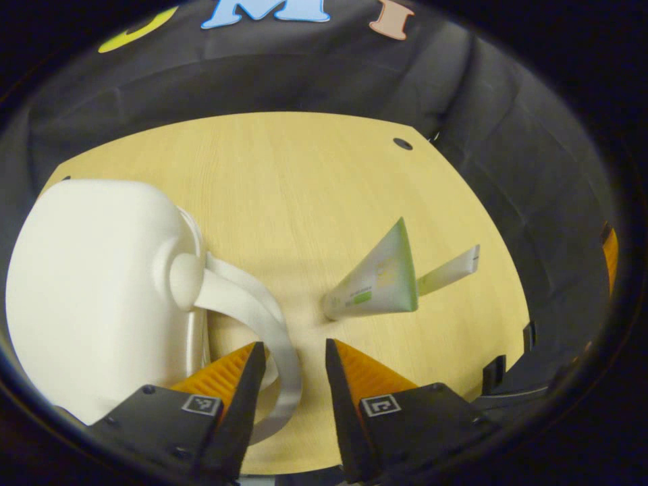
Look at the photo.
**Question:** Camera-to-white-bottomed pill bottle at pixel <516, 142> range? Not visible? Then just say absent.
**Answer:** absent

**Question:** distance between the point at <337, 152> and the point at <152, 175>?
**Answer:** 37.2 cm

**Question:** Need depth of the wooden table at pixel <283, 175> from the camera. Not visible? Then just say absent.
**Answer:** 34.5 cm

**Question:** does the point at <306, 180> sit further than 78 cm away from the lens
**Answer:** no

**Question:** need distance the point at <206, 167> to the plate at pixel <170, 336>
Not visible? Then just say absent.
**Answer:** absent

